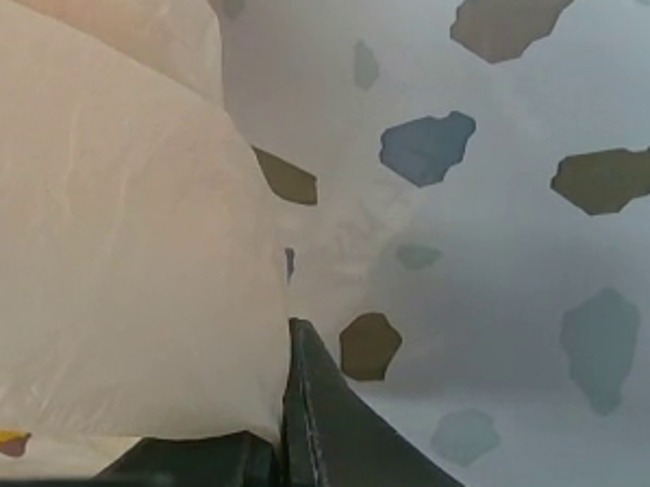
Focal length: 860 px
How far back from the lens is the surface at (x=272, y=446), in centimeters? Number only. 9.4
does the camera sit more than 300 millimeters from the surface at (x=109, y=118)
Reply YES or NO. NO
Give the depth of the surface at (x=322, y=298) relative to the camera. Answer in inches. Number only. 6.8
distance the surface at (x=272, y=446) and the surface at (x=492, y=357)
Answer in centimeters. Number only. 7.4
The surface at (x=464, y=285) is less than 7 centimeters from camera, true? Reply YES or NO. NO
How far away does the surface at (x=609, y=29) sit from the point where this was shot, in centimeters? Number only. 13.6
